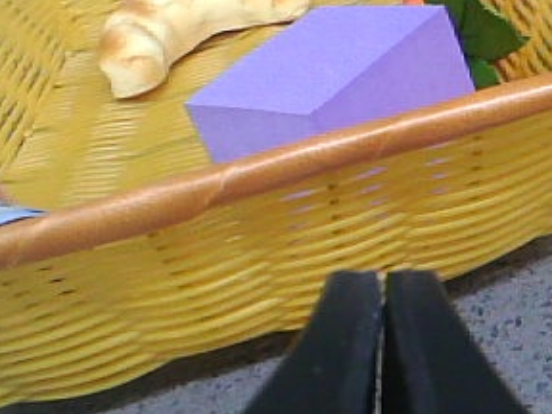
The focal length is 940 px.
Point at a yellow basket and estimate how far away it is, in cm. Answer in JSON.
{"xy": [167, 255], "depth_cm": 21.5}
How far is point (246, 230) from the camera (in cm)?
21.5
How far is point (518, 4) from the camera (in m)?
0.35
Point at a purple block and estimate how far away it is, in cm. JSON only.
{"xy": [351, 64], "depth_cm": 25.2}
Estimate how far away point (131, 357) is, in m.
0.25
